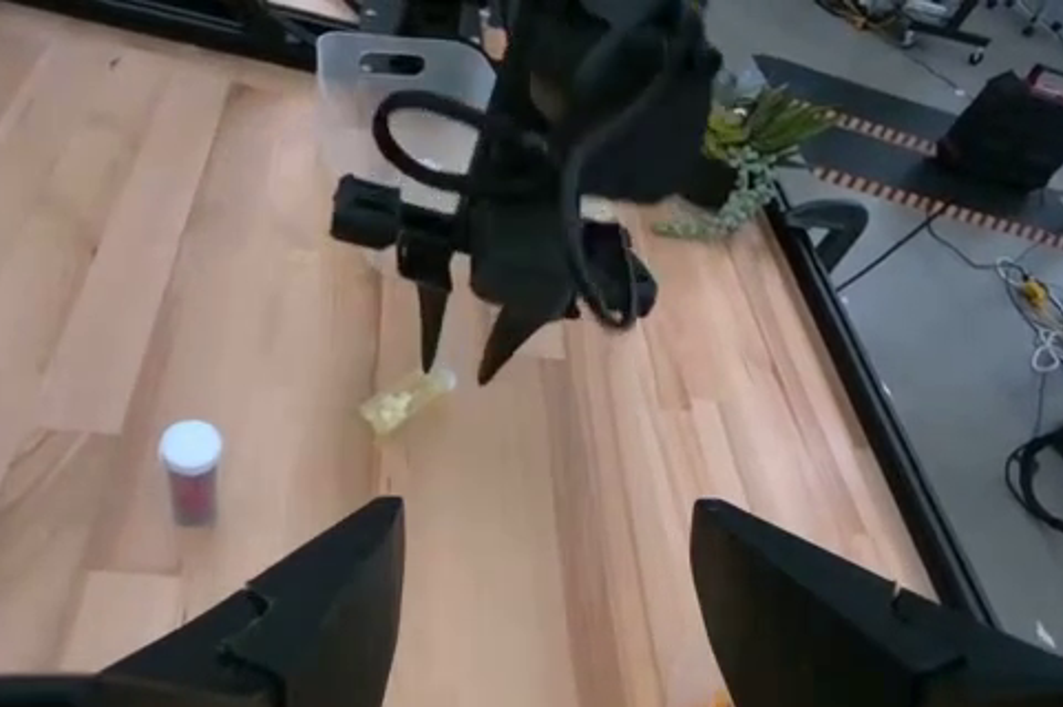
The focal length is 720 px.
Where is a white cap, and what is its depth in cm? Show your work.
Location: (193, 445)
Endpoints: (160, 448), (222, 448)
Span in pixels = 222 - 160 = 62 px
Physical span ≈ 2.7 cm
Depth = focal length · physical span / span in pixels = 720 · 2.7 / 62 = 31.4 cm
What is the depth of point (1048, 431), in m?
2.112
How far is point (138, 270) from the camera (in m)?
0.457
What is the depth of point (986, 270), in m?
2.649
